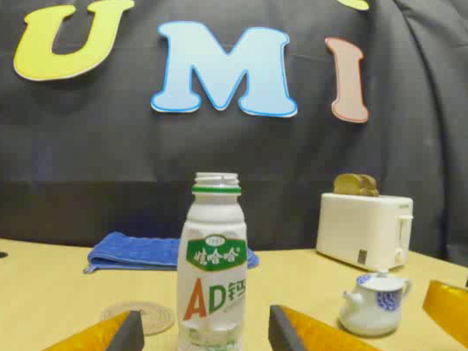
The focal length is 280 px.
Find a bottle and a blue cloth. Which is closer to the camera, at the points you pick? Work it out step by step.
Bottle: at (212, 238), depth ≈ 21.7 cm
Blue cloth: at (142, 254), depth ≈ 56.2 cm
Compare the depths: 21.7 < 56.2
Answer: bottle
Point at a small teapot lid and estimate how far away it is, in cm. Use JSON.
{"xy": [379, 282], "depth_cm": 26.9}
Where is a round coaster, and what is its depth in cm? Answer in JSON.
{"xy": [158, 320], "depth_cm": 34.0}
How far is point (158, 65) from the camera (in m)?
0.65
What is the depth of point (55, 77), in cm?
62.4
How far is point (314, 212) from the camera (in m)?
0.71
